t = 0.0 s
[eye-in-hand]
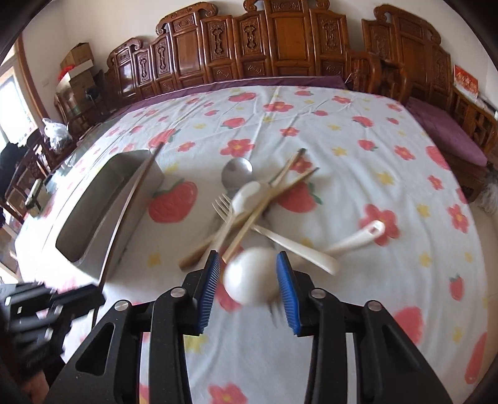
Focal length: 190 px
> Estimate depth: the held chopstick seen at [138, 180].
9.2 inches
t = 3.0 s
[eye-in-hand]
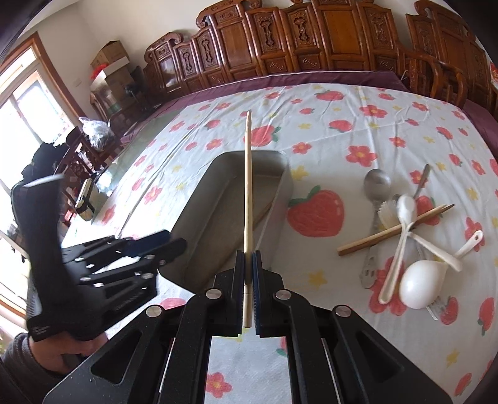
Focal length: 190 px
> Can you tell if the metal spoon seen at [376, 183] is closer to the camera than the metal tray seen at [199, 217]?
yes
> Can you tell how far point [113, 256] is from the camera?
6.3 inches
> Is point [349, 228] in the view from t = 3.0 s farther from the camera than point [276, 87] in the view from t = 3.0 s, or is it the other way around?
point [276, 87] in the view from t = 3.0 s
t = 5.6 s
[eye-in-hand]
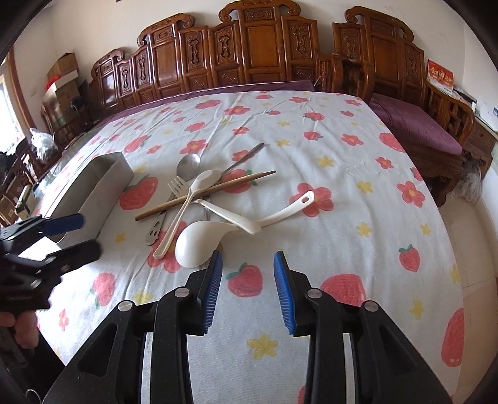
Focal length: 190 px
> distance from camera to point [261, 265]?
7.3 inches
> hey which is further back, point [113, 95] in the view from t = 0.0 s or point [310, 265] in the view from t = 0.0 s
point [113, 95] in the view from t = 0.0 s
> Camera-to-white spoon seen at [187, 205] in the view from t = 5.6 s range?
9.5 inches
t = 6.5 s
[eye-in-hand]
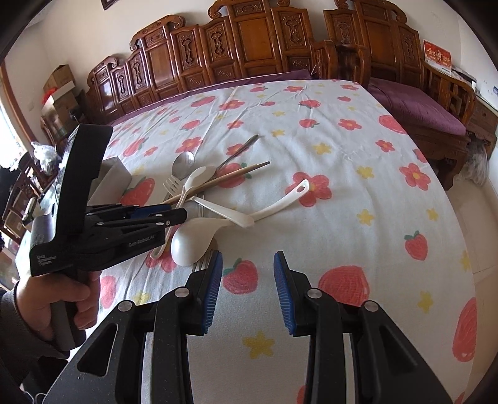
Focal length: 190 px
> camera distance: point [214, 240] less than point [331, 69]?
yes
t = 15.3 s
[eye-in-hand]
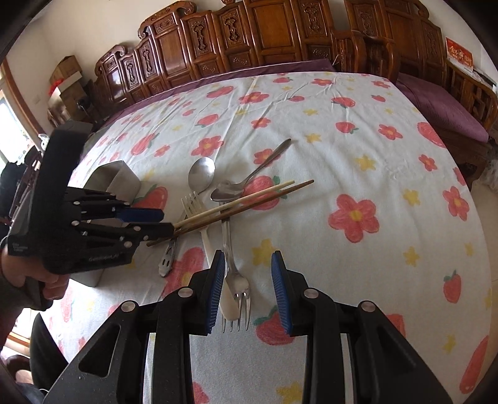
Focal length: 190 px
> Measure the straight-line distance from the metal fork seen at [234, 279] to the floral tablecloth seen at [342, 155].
7.8 inches
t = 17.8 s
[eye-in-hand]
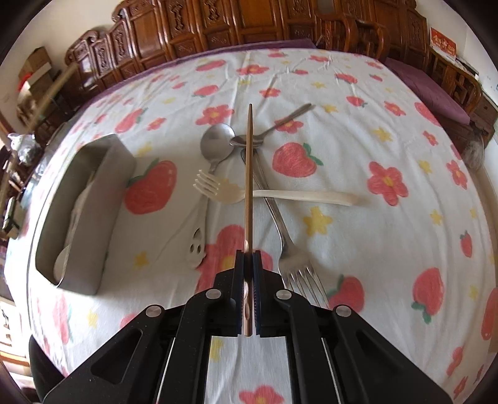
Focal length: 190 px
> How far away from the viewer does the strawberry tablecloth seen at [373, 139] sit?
7.6 inches
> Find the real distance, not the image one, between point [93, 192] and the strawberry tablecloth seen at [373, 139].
13.2 inches
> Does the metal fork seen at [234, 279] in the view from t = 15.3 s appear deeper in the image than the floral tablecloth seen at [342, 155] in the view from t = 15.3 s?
no
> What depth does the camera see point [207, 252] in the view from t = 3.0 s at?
10.2 inches
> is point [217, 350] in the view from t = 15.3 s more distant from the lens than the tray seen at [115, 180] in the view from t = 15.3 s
no
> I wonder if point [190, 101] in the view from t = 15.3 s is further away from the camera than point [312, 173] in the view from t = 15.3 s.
yes
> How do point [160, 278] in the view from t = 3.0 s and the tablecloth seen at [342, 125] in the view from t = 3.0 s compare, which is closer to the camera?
point [160, 278] in the view from t = 3.0 s
